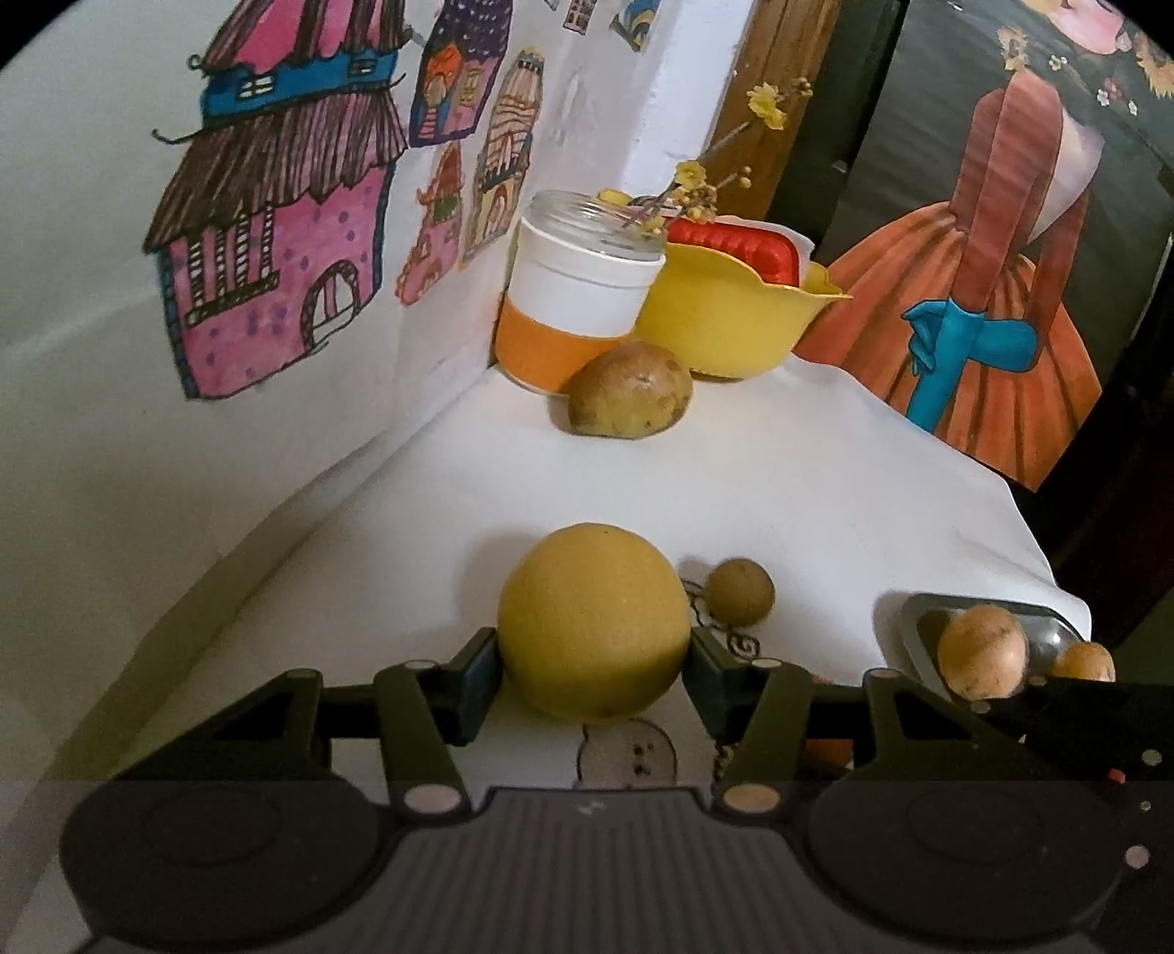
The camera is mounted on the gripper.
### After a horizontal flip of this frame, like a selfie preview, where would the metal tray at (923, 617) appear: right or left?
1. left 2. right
1

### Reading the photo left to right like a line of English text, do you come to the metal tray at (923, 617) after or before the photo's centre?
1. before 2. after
2

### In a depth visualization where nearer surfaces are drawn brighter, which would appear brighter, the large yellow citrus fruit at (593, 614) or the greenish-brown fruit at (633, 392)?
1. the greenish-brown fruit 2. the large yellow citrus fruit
2

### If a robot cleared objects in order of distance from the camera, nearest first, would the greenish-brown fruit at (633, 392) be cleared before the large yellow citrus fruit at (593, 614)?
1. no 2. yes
1

